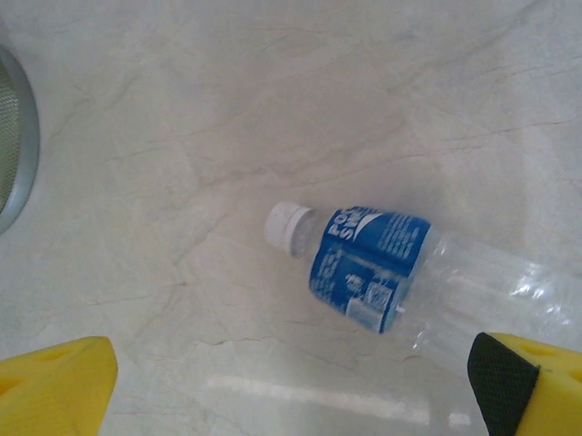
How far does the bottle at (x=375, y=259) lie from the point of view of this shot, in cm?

17.2 centimeters.

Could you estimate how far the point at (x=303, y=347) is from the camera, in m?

It's 0.253 meters away.

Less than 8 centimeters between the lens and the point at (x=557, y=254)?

No.

